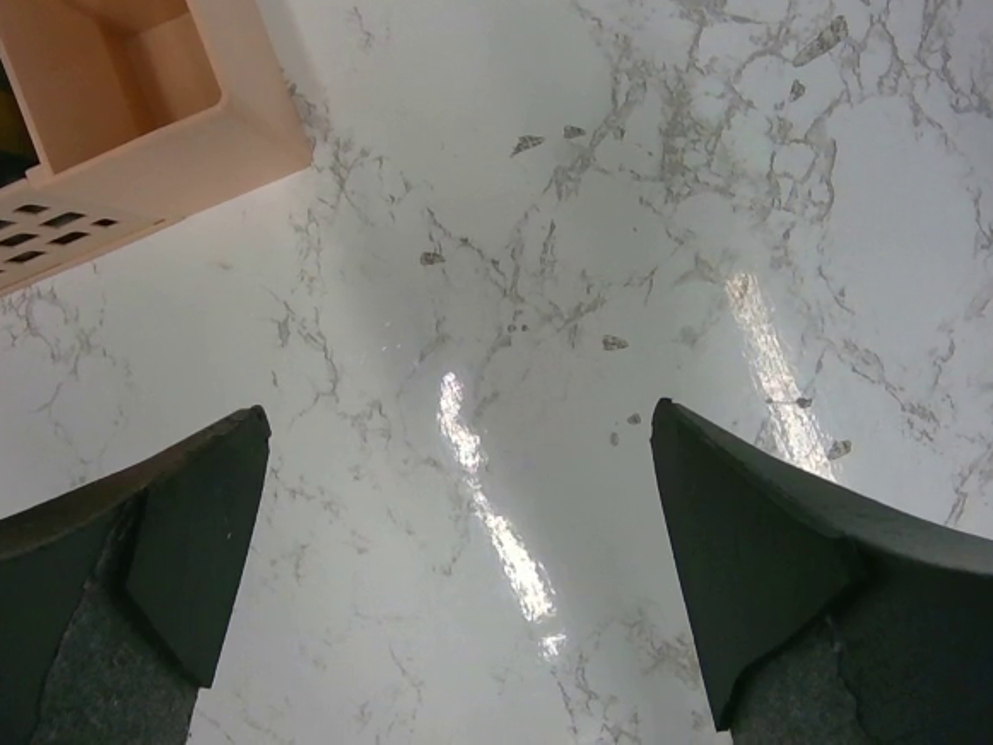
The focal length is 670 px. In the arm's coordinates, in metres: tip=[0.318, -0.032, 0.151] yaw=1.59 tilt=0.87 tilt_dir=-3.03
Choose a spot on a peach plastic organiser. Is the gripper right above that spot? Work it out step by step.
Peach plastic organiser: at (137, 53)
Where the gripper would land: (497, 376)
Offset right in the image ≈ -0.154 m
Offset up in the image ≈ 0.142 m
Image right, in the arm's axes = (cos(yaw), sin(yaw)) = (cos(1.59), sin(1.59)) = (-0.019, 1.000)
Image up, in the arm's axes = (-sin(yaw), cos(yaw)) = (-1.000, -0.019)
Move = offset right · image right + offset up · image up = -0.154 · (-0.019, 1.000) + 0.142 · (-1.000, -0.019) = (-0.139, -0.157) m
Target = tip + move = (0.318, -0.032) + (-0.139, -0.157) = (0.179, -0.189) m
Distance to move = √((-0.139)² + (-0.157)²) = 0.210 m
Lined up (within 0.02 m)? 0.210 ≥ 0.02, so no
